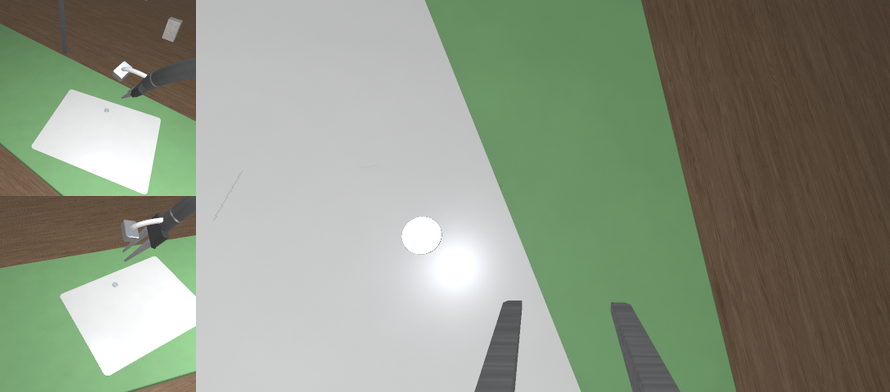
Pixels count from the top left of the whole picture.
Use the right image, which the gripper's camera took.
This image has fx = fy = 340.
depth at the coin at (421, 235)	0.186 meters
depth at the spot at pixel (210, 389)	0.153 meters
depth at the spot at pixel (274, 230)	0.172 meters
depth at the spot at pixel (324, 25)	0.201 meters
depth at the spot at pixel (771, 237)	1.206 meters
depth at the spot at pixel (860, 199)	1.340 meters
